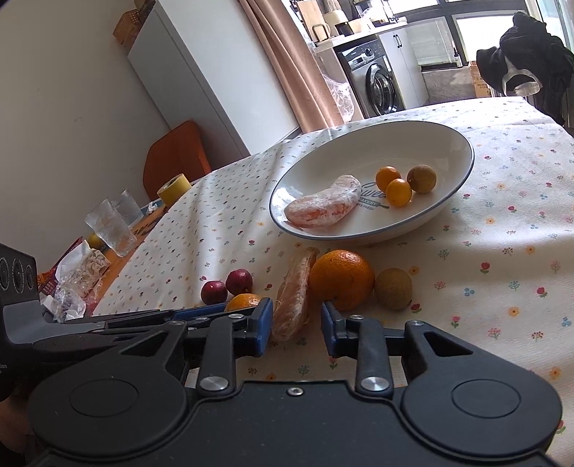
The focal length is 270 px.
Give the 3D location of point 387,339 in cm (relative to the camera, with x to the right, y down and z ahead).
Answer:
(3.4, 3.6, 8.5)

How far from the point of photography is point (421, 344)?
0.228ft

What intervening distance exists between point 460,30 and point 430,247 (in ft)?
9.07

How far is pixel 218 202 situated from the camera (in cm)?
46.5

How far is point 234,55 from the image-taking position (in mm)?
959

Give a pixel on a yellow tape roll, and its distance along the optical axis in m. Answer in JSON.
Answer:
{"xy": [175, 189], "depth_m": 0.592}

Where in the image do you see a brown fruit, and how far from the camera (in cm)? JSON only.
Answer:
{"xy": [393, 289], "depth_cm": 15.6}

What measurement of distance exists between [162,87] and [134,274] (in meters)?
1.09

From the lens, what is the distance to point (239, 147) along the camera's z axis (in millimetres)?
1076

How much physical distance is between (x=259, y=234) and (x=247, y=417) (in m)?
0.27

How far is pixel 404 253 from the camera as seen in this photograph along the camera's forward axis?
193mm

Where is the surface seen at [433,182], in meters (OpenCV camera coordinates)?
(0.127, -0.045, 0.212)

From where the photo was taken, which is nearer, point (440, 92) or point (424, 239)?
point (424, 239)

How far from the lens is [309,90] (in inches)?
44.90

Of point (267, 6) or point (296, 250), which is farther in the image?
point (267, 6)

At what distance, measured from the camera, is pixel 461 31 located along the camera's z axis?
1587 millimetres

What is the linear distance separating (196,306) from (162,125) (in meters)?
1.37

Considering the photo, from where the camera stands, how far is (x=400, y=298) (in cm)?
15.4

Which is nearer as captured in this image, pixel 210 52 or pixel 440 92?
pixel 210 52
